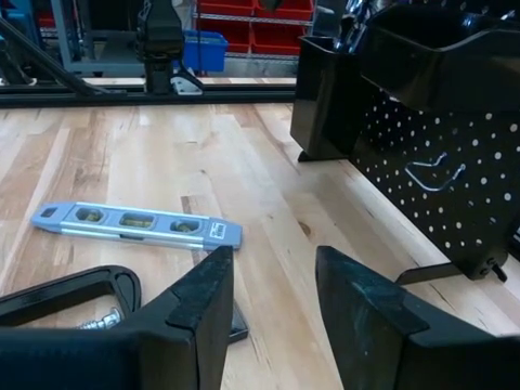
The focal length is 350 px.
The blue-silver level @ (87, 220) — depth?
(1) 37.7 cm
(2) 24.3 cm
1
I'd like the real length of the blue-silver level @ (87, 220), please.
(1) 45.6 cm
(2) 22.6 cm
2
